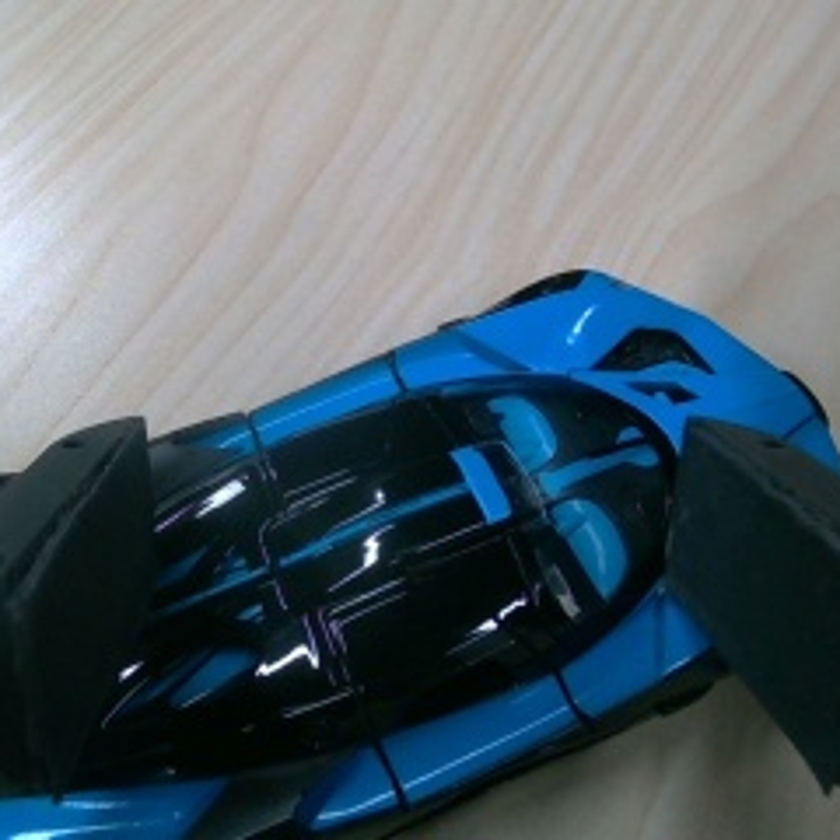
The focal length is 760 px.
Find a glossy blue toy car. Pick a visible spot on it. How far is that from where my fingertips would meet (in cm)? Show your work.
Where the fingertips would meet: at (404, 471), depth ≈ 11.4 cm
Glossy blue toy car: at (418, 624), depth ≈ 8.4 cm
Forward = object depth − fingertip depth = 8.4 − 11.4 = -3.0 cm
Right of the fingertips ≈ -0.1 cm
Down from the fingertips ≈ 1.5 cm
Total distance = √(forward² + right² + down²) = √((-3.0)² + (-0.1)² + 1.5²) = 3.4 cm
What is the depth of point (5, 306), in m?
0.166
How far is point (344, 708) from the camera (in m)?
0.081
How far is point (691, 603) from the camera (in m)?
0.087
